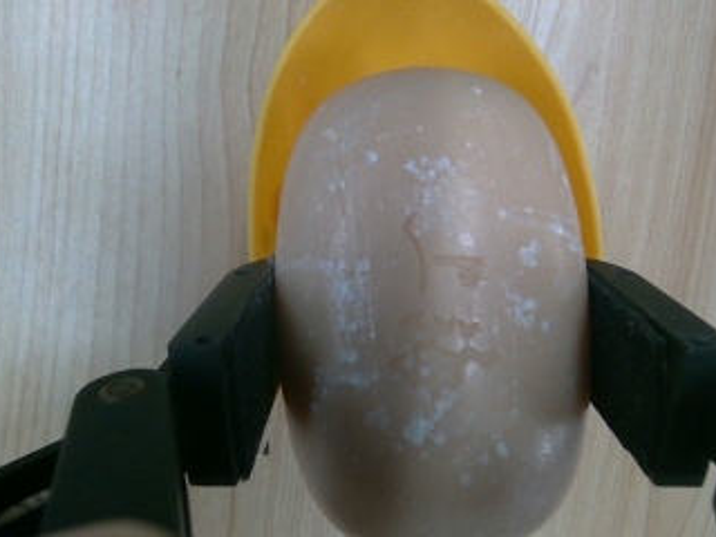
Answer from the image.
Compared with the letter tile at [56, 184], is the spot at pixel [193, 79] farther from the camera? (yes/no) not in the image
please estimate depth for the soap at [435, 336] 70 mm
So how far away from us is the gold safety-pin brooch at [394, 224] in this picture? no gold safety-pin brooch in this image
